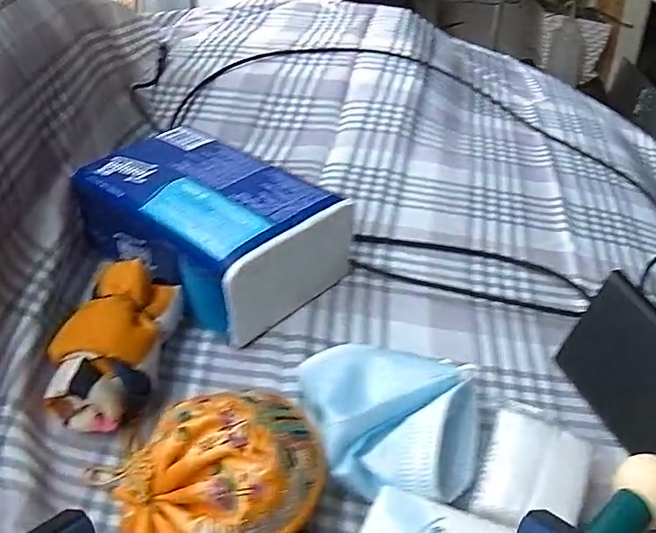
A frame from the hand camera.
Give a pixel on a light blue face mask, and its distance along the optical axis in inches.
(387, 423), 10.7 inches
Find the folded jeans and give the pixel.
I'd need a view that shows the folded jeans, and this one doesn't.
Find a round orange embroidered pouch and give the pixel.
(228, 474)
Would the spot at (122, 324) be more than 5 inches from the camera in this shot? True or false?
true
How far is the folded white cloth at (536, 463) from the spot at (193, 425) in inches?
About 5.8 inches.
